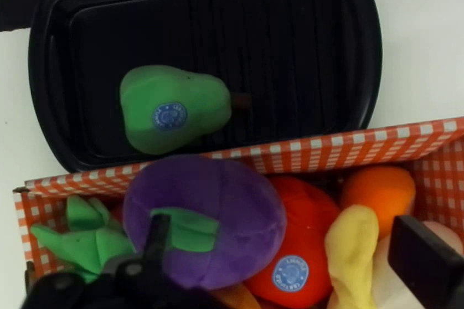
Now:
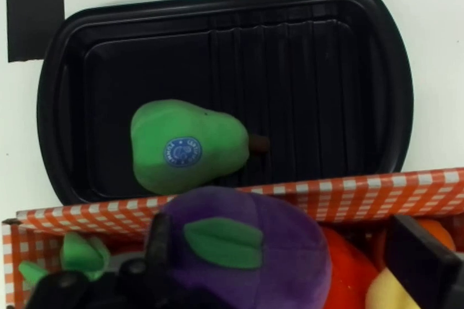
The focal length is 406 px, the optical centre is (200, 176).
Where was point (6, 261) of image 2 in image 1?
[20, 224]
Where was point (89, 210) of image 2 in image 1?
[89, 177]
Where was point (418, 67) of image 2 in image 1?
[389, 18]
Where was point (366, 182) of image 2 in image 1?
[330, 140]
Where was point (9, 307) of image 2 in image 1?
[29, 263]
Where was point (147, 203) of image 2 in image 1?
[140, 168]
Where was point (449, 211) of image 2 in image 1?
[407, 157]
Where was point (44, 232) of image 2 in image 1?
[51, 197]
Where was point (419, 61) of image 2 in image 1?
[390, 12]
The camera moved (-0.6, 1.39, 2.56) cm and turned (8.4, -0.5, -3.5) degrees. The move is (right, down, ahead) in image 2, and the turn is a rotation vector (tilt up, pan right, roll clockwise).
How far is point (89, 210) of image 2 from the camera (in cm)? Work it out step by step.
Same point in image 1: (89, 177)
Lens distortion: small
With the camera's turn undone = (89, 177) rotated by (-8.4, 0.5, 3.5) degrees = (90, 230)
Shift in y = 230 - 210 = 20 px
Pixels from centre = 230 - 176 = 54 px
Depth = (focal length * move down - pixels from centre * move ahead) / shift = (406 * 1.39 - 54 * 2.56) / 20 = (564.34 - 138.24) / 20 = 426.1 / 20 = 21.3 cm
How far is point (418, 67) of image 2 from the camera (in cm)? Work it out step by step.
Same point in image 1: (389, 18)
Lens distortion: small
With the camera's turn undone = (389, 18) rotated by (-8.4, 0.5, 3.5) degrees = (392, 94)
Shift in y = 94 - 67 = 27 px
Pixels from centre = 94 - 176 = -82 px
Depth = (focal length * move down - pixels from centre * move ahead) / shift = (406 * 1.39 - (-82) * 2.56) / 27 = (564.34 - (-209.92)) / 27 = 774.26 / 27 = 28.7 cm
